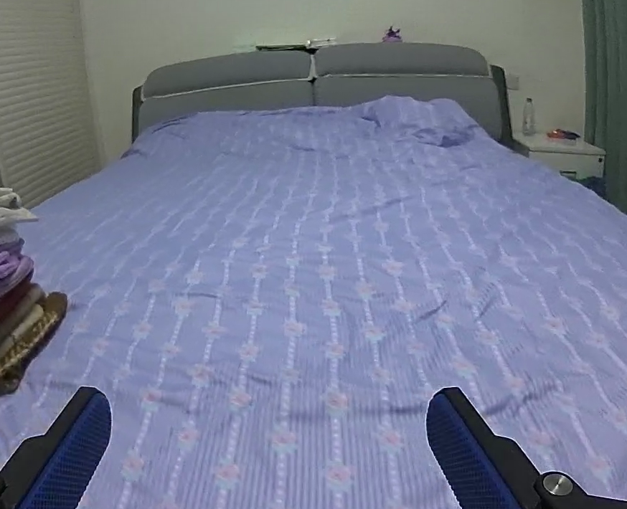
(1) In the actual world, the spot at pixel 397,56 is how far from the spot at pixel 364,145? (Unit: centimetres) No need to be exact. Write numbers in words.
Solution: Eighty-seven centimetres
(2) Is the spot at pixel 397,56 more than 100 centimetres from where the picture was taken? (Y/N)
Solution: Y
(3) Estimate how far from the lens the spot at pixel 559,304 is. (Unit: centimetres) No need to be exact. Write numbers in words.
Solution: Fifty-five centimetres
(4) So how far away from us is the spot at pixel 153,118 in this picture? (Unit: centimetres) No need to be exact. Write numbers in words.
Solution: Two hundred seven centimetres
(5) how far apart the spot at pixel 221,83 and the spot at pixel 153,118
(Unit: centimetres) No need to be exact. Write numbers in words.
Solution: Thirty-nine centimetres
